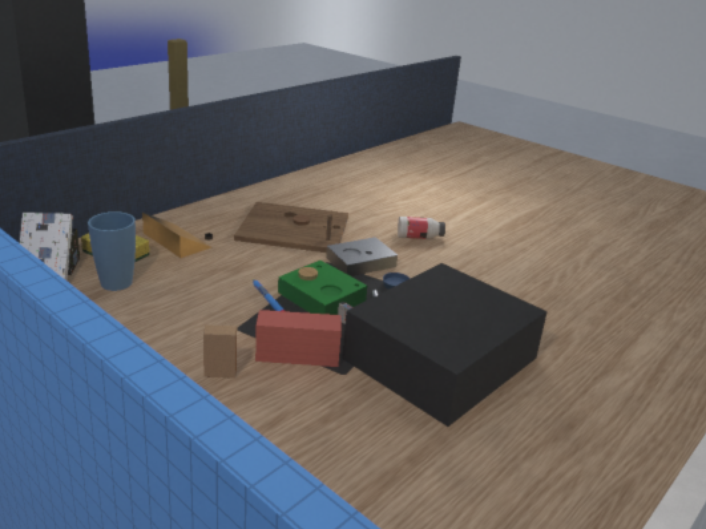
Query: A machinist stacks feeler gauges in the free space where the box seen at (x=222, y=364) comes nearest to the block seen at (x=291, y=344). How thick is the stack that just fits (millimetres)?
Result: 33
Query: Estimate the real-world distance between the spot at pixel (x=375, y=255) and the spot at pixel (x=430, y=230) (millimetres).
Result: 175
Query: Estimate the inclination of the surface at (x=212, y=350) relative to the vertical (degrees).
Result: 0
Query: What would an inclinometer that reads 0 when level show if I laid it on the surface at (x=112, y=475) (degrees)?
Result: 90
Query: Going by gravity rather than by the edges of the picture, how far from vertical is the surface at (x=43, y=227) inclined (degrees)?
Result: 39
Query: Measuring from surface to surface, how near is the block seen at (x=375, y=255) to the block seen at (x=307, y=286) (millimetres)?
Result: 34
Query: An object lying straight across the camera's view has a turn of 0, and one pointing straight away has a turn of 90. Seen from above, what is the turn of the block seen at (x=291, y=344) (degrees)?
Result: 1
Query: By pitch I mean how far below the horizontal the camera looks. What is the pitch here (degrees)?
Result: 28
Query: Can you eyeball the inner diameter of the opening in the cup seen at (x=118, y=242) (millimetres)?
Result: 71
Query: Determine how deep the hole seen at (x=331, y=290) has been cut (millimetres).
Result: 4
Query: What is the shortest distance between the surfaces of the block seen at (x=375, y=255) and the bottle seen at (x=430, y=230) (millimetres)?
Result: 69
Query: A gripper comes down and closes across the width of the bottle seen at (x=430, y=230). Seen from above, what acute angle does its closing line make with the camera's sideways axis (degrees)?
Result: 85
